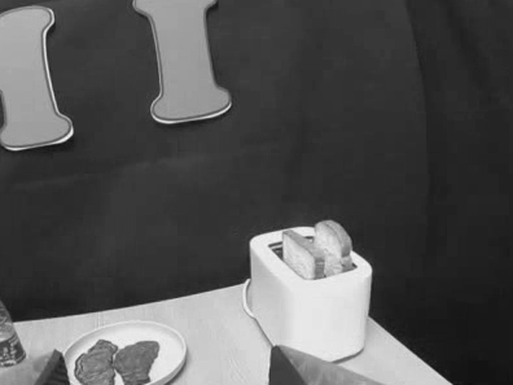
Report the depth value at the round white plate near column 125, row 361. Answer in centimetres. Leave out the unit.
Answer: 54.6
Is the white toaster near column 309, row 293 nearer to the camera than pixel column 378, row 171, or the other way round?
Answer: white toaster near column 309, row 293
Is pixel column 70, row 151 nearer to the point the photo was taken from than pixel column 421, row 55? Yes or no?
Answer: yes
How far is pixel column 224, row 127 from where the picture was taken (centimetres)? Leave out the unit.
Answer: 77.0
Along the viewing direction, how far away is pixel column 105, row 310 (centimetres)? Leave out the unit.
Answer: 77.9
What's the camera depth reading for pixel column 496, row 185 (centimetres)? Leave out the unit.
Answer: 74.1
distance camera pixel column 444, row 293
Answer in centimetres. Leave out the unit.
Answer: 88.0
